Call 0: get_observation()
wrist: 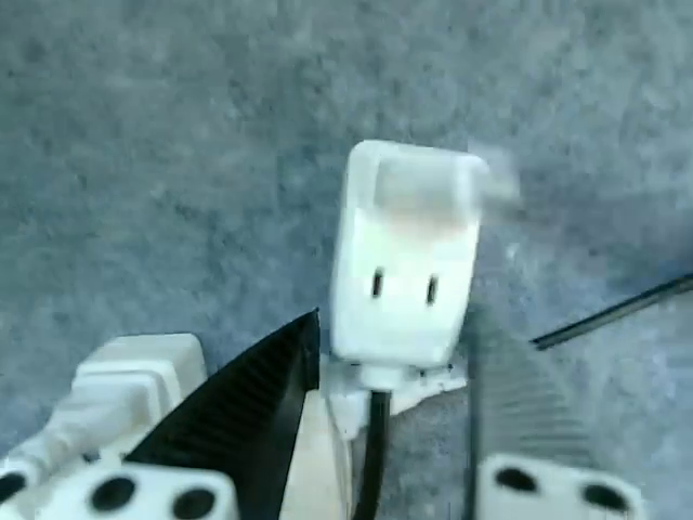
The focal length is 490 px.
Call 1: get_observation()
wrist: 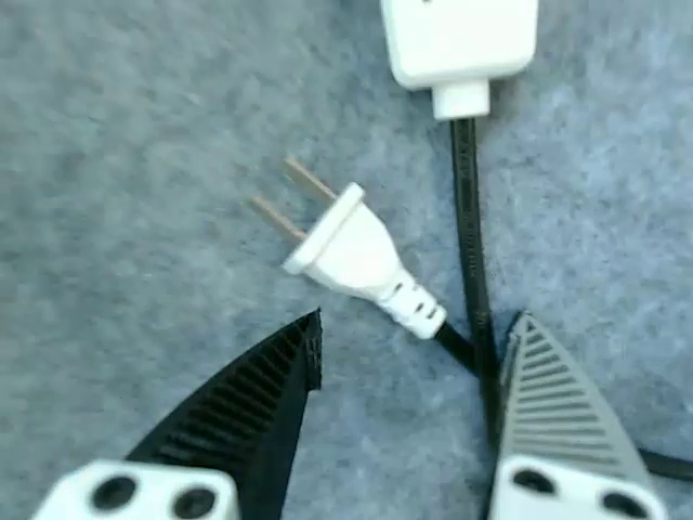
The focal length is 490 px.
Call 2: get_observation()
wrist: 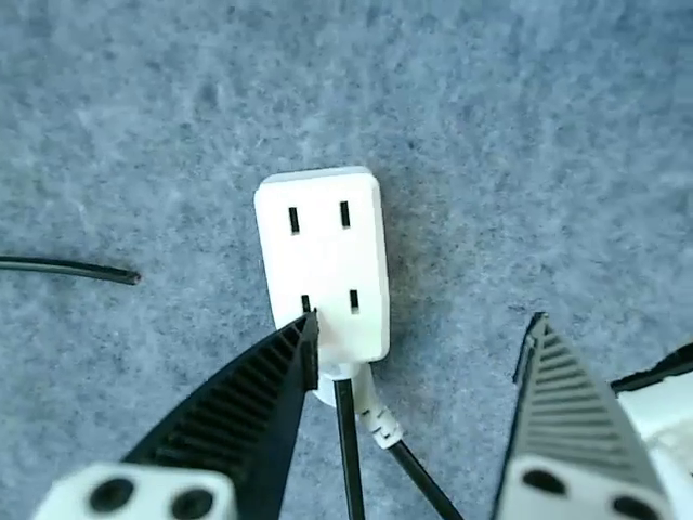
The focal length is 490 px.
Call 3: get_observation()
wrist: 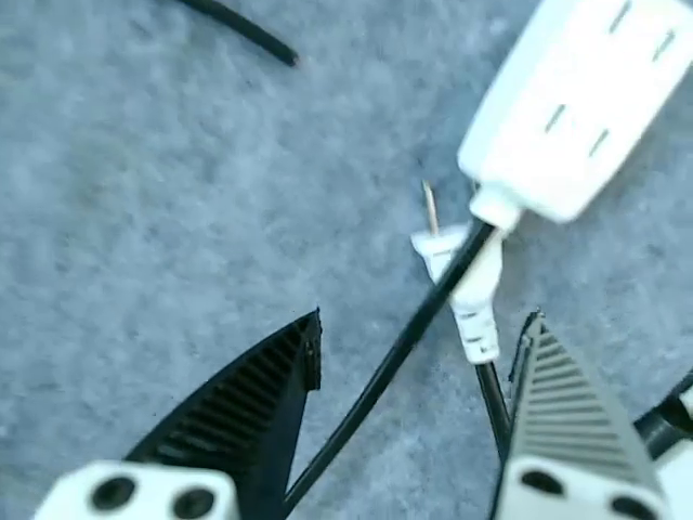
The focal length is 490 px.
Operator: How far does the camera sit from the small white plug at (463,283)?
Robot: 12.9 centimetres.
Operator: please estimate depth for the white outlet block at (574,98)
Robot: 10.6 centimetres.
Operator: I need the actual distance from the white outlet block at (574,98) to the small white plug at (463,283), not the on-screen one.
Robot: 5.1 centimetres.
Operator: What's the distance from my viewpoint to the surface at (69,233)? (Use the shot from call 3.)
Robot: 13.7 centimetres.
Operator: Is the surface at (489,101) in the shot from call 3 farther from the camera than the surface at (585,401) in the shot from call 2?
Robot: Yep.
